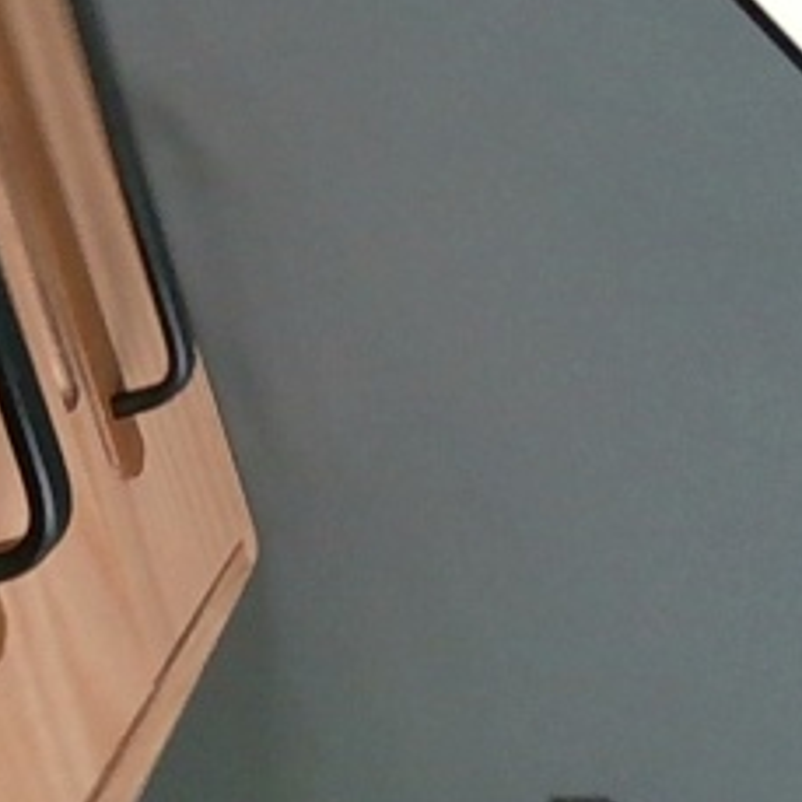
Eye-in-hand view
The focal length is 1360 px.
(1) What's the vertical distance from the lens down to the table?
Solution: Approximately 21.7 inches
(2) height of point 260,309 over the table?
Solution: Approximately 0.0 inches
